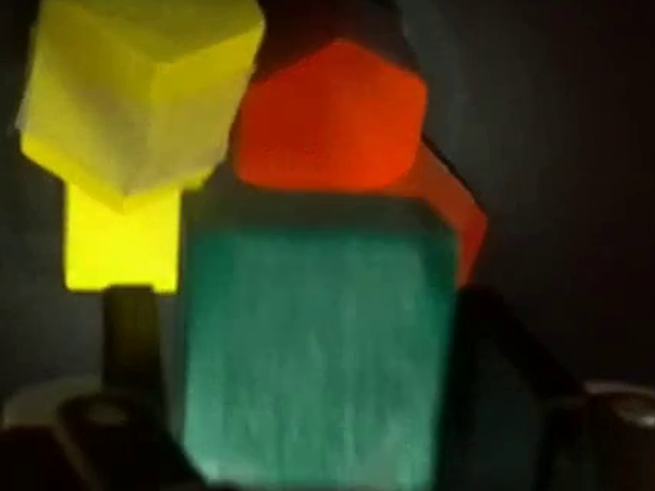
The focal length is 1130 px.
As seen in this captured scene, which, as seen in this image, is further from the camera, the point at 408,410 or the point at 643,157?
the point at 643,157

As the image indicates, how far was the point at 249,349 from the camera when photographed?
165 mm

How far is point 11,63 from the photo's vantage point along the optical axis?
0.723ft

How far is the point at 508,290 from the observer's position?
0.870ft

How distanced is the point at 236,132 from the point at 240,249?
2.26 inches

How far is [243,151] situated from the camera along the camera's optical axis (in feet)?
0.706

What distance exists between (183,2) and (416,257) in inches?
2.64

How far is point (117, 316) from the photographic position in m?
0.150

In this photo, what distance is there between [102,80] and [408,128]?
0.197ft

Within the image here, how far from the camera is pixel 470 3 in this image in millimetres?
236

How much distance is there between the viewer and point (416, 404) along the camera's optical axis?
168 millimetres

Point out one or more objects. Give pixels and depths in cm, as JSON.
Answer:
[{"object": "black bowl", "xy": [602, 105], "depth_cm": 23.2}, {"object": "green block", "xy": [322, 367], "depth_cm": 16.6}]

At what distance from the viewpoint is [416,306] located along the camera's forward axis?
0.539 feet

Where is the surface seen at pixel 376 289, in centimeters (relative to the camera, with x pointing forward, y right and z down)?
(16.3, 0.6, 0.6)

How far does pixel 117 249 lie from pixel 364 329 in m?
0.083

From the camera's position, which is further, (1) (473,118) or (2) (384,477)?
(1) (473,118)

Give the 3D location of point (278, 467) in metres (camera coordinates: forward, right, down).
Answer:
(0.168, -0.007, 0.033)

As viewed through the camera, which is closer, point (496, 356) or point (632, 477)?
point (632, 477)
